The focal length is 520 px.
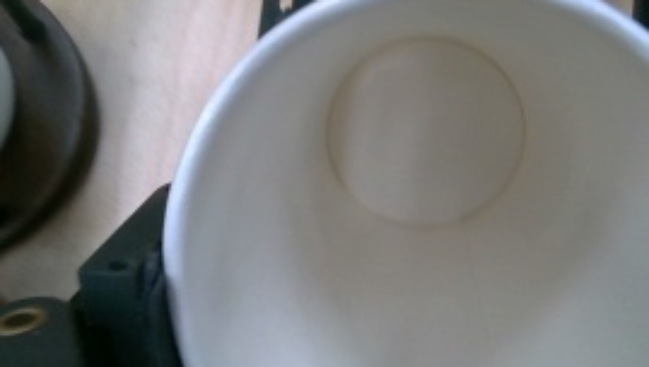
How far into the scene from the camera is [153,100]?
0.194 meters

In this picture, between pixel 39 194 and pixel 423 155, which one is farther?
pixel 39 194

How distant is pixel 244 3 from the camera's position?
0.677 feet

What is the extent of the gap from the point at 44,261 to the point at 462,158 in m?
0.141

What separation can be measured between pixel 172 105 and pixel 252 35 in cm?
4.1

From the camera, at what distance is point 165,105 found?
19.4 cm

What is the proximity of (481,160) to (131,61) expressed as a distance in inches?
5.43

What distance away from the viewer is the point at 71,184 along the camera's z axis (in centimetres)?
18.2

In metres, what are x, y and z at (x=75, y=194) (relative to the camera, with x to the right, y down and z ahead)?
(-0.085, 0.004, 0.183)

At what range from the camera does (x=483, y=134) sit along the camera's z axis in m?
0.118

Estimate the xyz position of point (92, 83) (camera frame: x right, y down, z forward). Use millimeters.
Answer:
(-83, -36, 193)

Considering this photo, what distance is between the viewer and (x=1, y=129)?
0.561ft

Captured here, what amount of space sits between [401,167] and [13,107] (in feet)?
0.435

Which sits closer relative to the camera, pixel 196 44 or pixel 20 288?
pixel 20 288

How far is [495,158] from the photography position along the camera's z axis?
0.391 ft

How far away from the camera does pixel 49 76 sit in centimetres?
18.2

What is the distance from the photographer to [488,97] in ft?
0.376

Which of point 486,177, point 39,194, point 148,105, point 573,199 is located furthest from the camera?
point 148,105

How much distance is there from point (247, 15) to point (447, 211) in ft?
0.399

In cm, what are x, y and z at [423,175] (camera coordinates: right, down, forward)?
(2.4, -0.2, 12.6)

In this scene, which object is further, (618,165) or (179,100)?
(179,100)

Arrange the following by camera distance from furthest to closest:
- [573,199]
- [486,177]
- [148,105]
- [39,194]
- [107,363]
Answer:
[148,105] > [39,194] > [486,177] > [573,199] > [107,363]

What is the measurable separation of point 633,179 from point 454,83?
2.06 inches
